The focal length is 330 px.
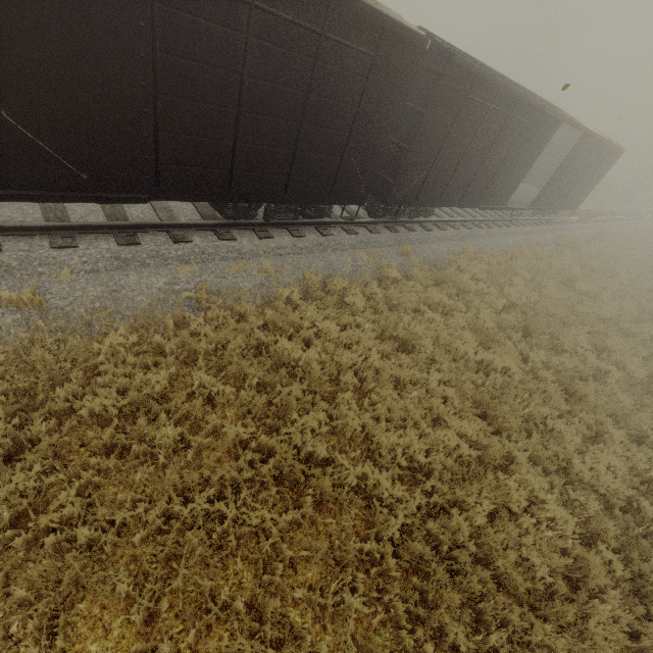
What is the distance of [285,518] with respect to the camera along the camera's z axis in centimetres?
399

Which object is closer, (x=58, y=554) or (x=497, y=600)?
(x=58, y=554)

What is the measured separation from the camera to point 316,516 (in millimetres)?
4613

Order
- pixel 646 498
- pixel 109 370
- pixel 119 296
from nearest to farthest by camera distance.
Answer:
1. pixel 109 370
2. pixel 119 296
3. pixel 646 498

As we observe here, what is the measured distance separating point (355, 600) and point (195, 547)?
6.35 feet

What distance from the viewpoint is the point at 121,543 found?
3.72m

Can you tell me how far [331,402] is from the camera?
614 cm

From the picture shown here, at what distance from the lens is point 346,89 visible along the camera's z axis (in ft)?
21.4

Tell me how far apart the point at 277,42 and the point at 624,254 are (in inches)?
1116

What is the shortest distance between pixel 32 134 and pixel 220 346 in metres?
3.89

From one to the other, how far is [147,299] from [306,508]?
447 cm

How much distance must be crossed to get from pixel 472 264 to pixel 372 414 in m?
8.67

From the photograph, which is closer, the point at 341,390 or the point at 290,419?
the point at 290,419

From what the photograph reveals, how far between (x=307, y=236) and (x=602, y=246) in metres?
23.7

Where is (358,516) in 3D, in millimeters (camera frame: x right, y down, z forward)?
(471, 2791, 4789)

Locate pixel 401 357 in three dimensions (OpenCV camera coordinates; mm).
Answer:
(1663, 690, 7238)

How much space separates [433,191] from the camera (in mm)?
10586

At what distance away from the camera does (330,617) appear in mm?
3854

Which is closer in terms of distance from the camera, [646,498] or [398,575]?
[398,575]

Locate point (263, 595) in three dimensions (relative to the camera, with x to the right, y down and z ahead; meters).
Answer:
(-0.73, 3.14, 3.81)

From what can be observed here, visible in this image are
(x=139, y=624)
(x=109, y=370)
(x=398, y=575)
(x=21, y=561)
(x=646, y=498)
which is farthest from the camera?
(x=646, y=498)

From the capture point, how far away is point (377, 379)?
644 cm
